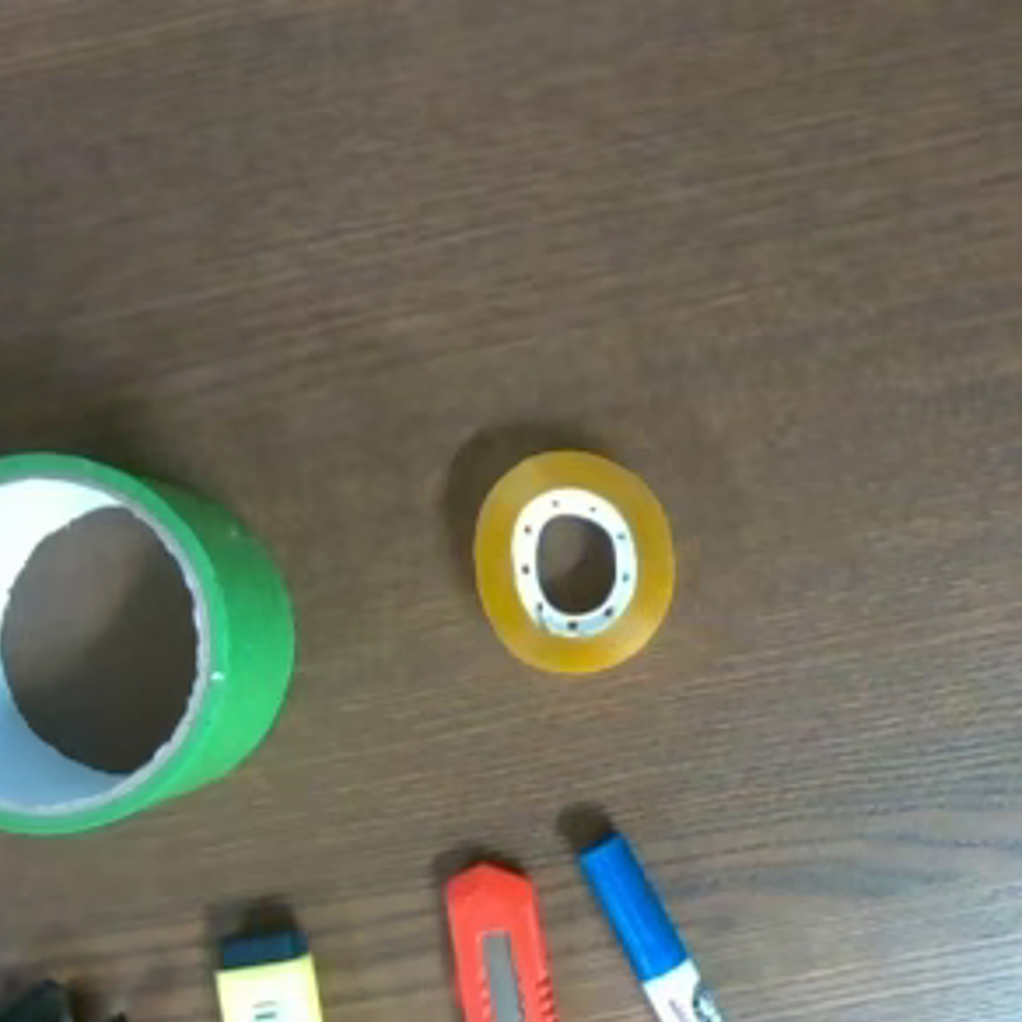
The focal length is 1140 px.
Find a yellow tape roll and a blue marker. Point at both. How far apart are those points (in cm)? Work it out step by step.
Yellow tape roll: pixel (561, 484), depth ≈ 29.3 cm
Blue marker: pixel (680, 999), depth ≈ 30.0 cm
Difference in the image plane ≈ 13.9 cm
Depth difference = 30.0 − 29.3 = 0.7 cm
Distance = √(difference in the image plane² + depth difference²) = √(13.9² + 0.7²) = 13.9 cm
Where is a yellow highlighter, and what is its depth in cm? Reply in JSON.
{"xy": [267, 978], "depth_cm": 30.1}
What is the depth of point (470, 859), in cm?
31.4
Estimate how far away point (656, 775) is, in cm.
31.3
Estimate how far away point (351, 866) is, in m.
0.314
